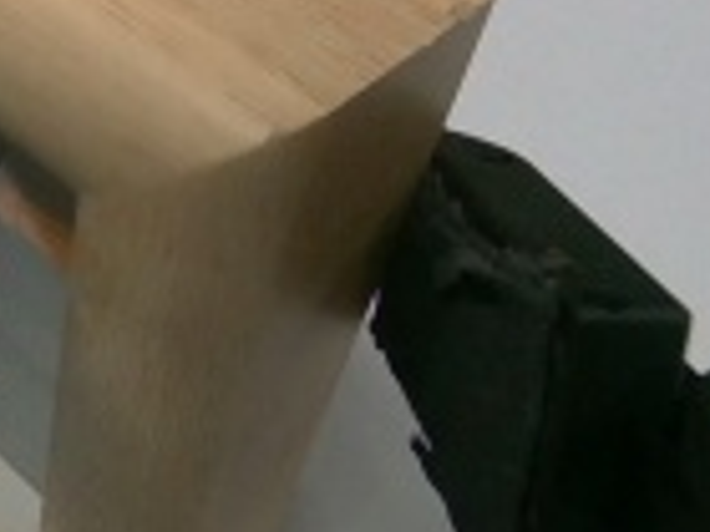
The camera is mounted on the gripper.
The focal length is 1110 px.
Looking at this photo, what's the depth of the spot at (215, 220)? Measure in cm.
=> 7.2 cm
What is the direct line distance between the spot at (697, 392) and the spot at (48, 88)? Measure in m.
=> 0.046 m
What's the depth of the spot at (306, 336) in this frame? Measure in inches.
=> 3.7 in
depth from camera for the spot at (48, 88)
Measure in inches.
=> 2.8 in
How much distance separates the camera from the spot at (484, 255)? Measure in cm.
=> 8.8 cm
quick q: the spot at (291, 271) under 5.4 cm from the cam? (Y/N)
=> N
